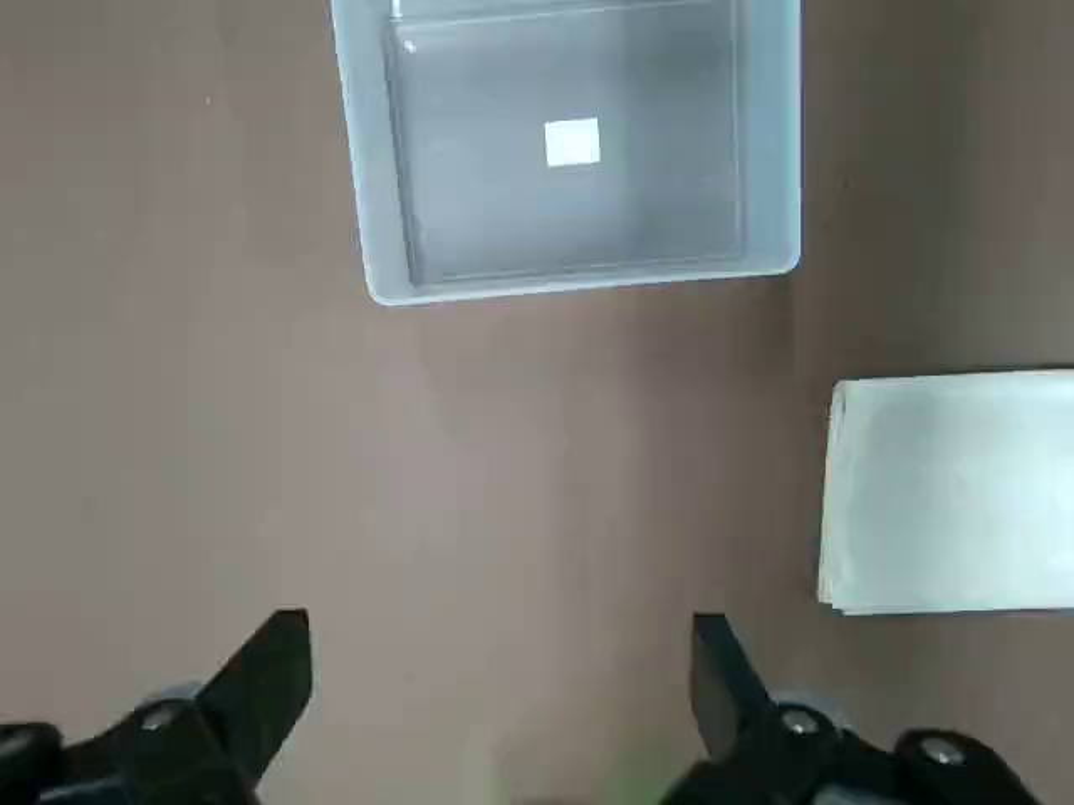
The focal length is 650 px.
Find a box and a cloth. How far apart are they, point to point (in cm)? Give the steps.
Box: pixel (571, 150), depth ≈ 55.9 cm
Cloth: pixel (957, 485), depth ≈ 59.5 cm
Gap in the image plane ≈ 46.3 cm
Depth gap = 59.5 − 55.9 = 3.6 cm
Straight-line distance = √(gap in the image plane² + depth gap²) = √(46.3² + 3.6²) = 46.4 cm
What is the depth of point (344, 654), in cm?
64.9
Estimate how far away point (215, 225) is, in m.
0.573
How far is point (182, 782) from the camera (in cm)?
7.7
